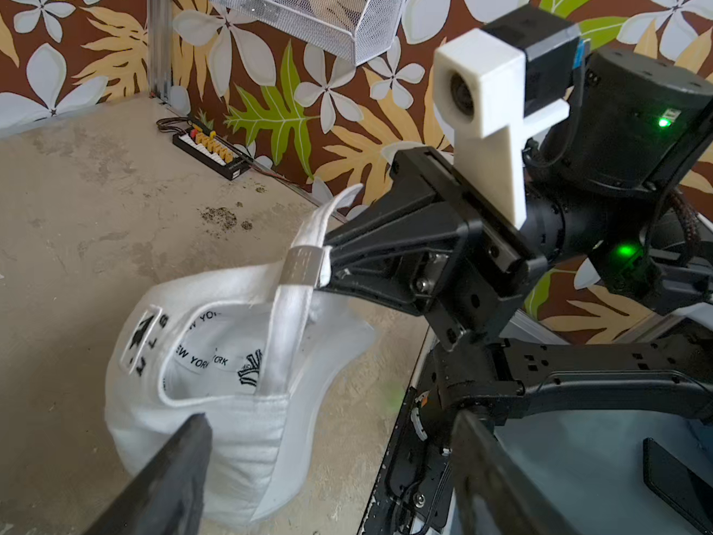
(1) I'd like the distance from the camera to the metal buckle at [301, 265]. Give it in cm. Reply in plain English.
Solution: Seen from the camera, the metal buckle at [301, 265] lies at a depth of 16.4 centimeters.
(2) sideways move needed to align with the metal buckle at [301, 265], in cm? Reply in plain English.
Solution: Measured sideways from the fingers, the position of the metal buckle at [301, 265] is 1.5 centimeters to the left.
